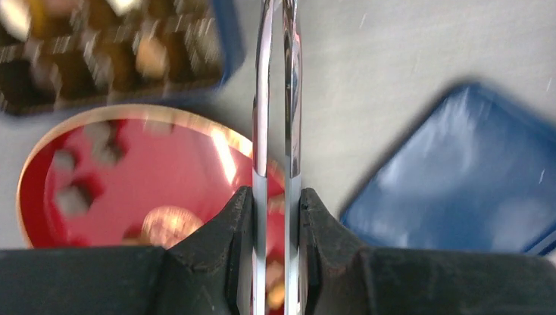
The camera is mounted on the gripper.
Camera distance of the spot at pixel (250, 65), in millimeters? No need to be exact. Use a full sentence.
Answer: The estimated depth of the spot at pixel (250, 65) from the camera is 262 mm.
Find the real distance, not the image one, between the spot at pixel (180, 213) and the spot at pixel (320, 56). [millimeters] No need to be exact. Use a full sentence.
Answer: The spot at pixel (180, 213) and the spot at pixel (320, 56) sit about 205 mm from each other.
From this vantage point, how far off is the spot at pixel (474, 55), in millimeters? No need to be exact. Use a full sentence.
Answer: The spot at pixel (474, 55) sits 244 mm from the camera.
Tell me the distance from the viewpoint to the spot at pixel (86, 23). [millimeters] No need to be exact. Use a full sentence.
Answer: Seen from the camera, the spot at pixel (86, 23) lies at a depth of 214 mm.
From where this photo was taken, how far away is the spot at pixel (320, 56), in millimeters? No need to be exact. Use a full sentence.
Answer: Along the camera's viewing axis, the spot at pixel (320, 56) is 254 mm out.
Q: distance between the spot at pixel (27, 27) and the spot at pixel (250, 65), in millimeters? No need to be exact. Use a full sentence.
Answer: The distance of the spot at pixel (27, 27) from the spot at pixel (250, 65) is about 162 mm.
